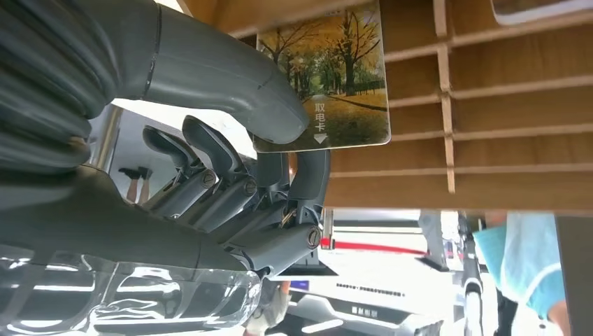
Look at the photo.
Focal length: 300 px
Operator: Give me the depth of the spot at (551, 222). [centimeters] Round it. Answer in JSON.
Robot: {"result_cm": 68}
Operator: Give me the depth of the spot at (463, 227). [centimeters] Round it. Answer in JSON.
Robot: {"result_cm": 183}
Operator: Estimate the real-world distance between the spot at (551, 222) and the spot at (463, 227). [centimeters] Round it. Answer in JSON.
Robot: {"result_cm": 126}
